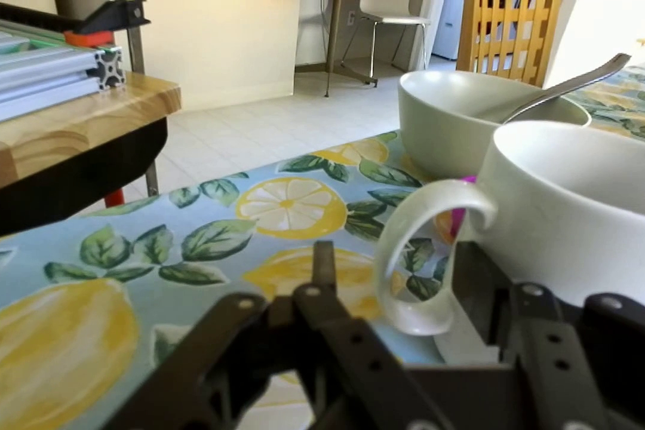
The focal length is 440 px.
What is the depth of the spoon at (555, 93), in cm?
39.3
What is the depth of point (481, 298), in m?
0.144
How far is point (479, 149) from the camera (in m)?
0.300
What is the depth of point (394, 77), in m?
3.708
